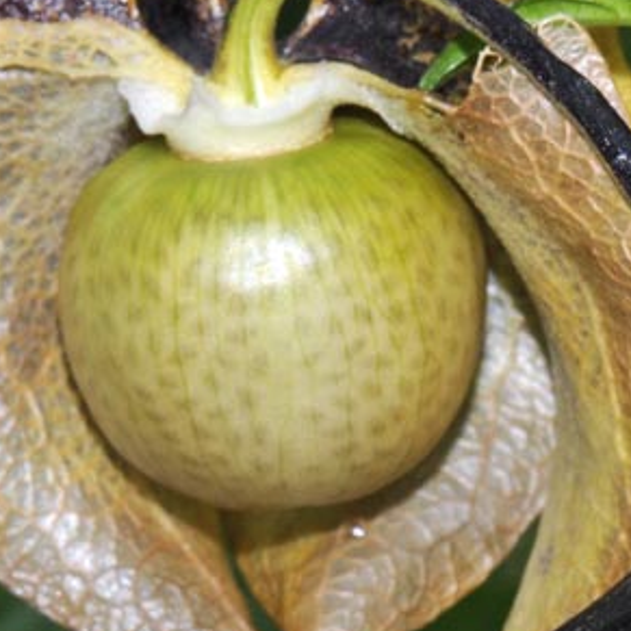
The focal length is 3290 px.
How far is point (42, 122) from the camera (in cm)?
13.8
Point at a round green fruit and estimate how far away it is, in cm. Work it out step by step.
Location: (276, 317)
Opposite edges: (63, 330), (484, 304)
Size in the image = sqrt((484 - 63)^2 + (330 - 304)^2) = 422 px
Physical size: about 1.7 cm
Distance from the camera = focal length * physical size / size in the image = 3290 * 1.7 / 422 = 13.3 cm
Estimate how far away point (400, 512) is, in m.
0.143
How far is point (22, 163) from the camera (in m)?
0.138
